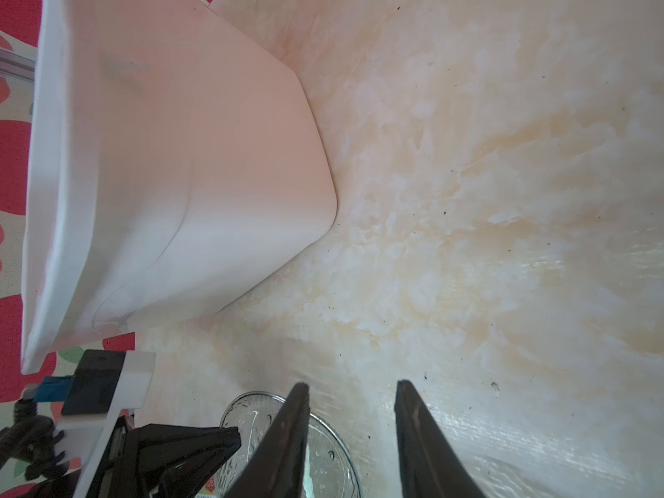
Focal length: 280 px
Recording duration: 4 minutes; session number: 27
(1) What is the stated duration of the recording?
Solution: The stated duration of the recording is 4 minutes.
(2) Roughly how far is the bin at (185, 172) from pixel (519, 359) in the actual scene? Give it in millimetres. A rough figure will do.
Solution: Roughly 211 millimetres.
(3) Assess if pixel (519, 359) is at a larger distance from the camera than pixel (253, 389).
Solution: no
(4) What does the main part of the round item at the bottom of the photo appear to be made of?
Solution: It appears to be made of glass or clear plastic.
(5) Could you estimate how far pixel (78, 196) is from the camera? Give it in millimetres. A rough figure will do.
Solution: 112 millimetres.
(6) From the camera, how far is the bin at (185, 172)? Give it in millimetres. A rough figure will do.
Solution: Looks like 152 millimetres.
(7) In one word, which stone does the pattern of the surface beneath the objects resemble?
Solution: Marble
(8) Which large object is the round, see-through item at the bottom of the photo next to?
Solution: A pale, open container
